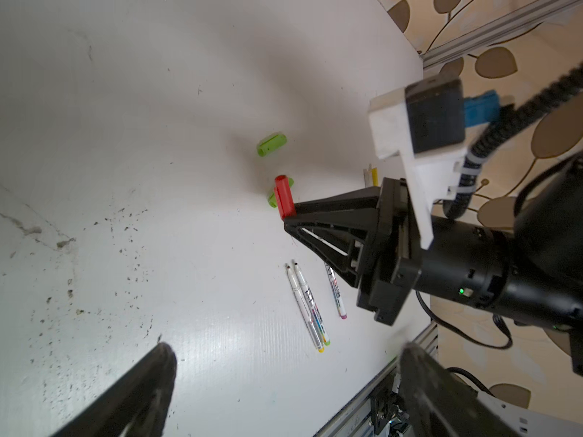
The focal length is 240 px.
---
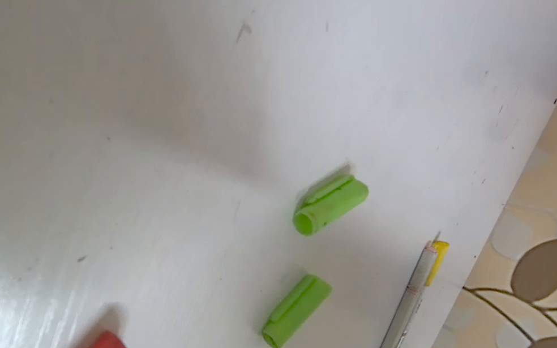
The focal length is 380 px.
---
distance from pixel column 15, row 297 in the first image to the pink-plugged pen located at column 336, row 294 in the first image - 326mm
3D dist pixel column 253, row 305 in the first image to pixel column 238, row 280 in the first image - 34mm
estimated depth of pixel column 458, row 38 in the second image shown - 244mm
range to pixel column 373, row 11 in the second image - 160mm
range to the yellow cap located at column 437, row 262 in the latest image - 375mm
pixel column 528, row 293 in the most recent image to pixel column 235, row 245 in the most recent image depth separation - 535mm
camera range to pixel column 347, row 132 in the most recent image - 176mm
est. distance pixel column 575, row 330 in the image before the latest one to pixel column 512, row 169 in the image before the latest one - 587mm
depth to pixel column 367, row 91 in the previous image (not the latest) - 454mm
